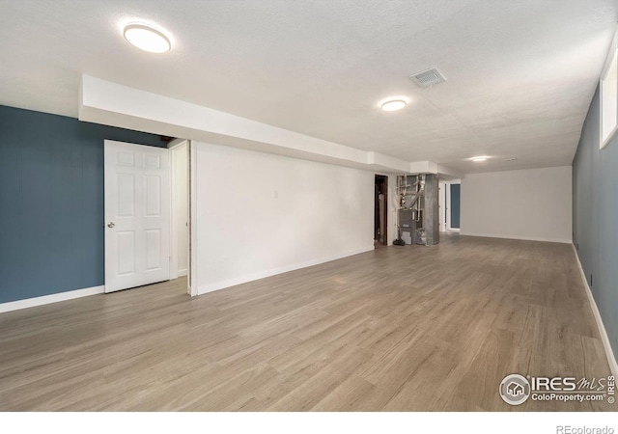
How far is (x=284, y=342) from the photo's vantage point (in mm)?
2328

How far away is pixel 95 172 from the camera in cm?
357

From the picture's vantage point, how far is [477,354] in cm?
210

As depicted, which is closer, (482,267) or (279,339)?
(279,339)

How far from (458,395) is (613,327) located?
4.57 ft

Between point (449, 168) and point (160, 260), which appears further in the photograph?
point (449, 168)

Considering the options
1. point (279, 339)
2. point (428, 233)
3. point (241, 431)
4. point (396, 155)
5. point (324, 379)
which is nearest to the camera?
point (241, 431)

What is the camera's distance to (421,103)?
9.97 feet

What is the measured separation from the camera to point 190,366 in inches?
77.8

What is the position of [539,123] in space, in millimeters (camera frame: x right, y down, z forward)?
(3421, -1384, 3820)

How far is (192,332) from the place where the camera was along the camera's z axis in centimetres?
253

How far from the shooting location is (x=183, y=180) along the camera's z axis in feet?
15.9

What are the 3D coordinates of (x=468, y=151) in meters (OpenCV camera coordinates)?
(3.61, -1.47, 5.80)

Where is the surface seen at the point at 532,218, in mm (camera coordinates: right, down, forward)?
(7564, 49, 8703)

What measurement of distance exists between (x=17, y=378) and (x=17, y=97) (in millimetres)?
2851

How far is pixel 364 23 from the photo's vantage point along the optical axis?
5.56ft

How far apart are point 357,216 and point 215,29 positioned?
538 centimetres

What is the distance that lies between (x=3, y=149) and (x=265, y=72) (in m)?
3.26

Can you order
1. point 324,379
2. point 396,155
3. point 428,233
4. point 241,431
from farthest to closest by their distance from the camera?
point 428,233, point 396,155, point 324,379, point 241,431

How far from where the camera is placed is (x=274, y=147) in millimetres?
4020

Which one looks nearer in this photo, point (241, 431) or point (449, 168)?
point (241, 431)

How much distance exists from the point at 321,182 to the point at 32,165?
439cm

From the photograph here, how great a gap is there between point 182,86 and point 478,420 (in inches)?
138
